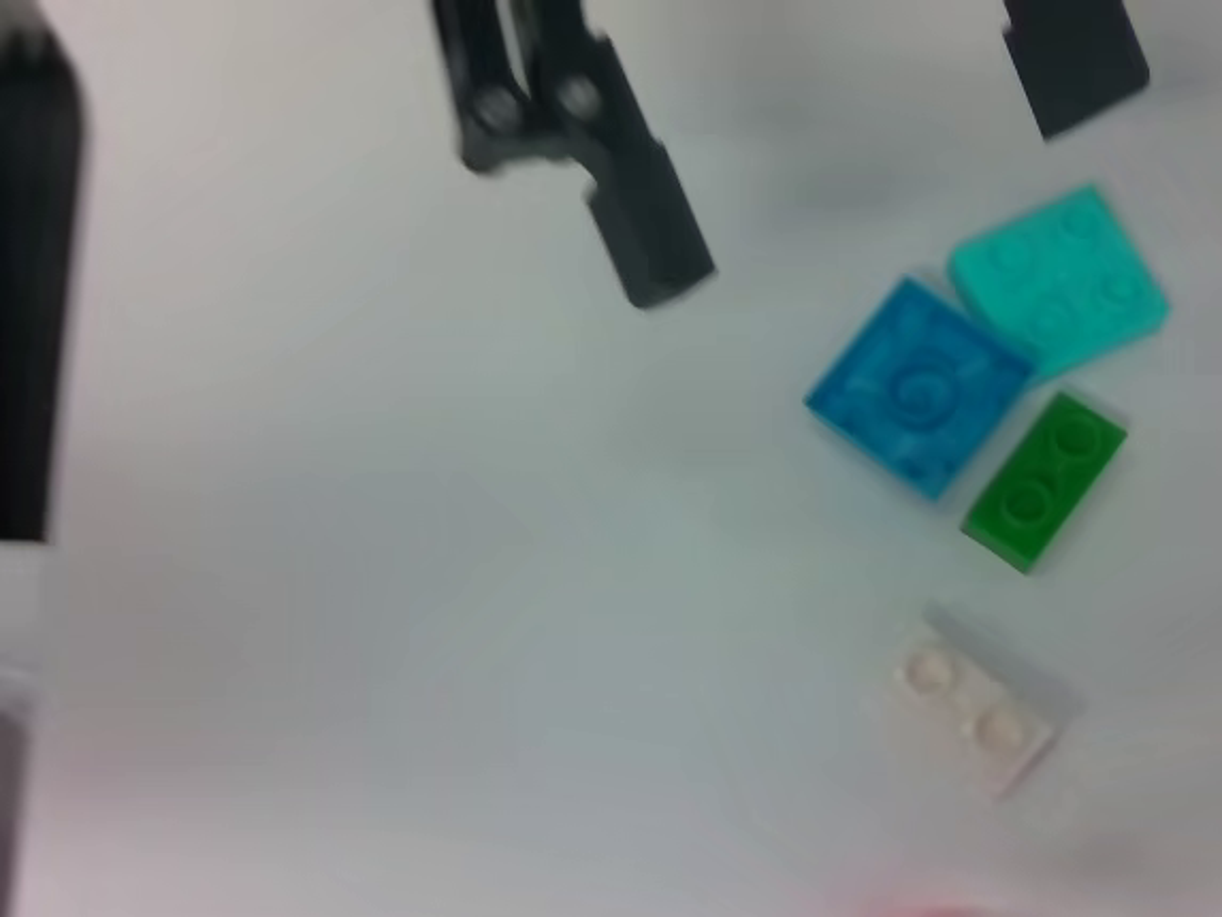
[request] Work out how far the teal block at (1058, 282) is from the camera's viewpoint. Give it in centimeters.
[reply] 25.2 cm.
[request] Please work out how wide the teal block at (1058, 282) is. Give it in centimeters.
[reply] 3.3 cm.
